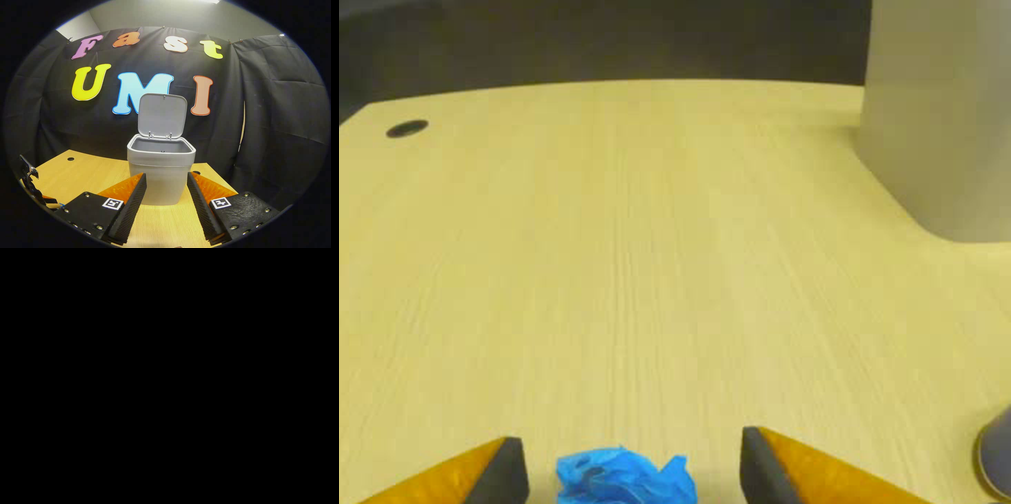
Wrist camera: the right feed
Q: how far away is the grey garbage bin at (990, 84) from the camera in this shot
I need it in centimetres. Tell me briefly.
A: The distance from the camera to the grey garbage bin at (990, 84) is 24.4 centimetres.
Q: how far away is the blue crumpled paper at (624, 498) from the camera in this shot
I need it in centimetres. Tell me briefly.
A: The distance from the camera to the blue crumpled paper at (624, 498) is 15.7 centimetres.
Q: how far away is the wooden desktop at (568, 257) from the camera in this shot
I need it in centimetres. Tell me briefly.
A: The distance from the camera to the wooden desktop at (568, 257) is 30.3 centimetres.
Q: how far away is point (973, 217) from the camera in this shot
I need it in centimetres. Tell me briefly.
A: The distance from the camera to point (973, 217) is 31.0 centimetres.
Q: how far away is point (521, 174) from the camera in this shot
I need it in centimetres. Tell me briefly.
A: The distance from the camera to point (521, 174) is 39.9 centimetres.
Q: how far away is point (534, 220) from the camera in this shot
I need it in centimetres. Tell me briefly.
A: The distance from the camera to point (534, 220) is 33.8 centimetres.
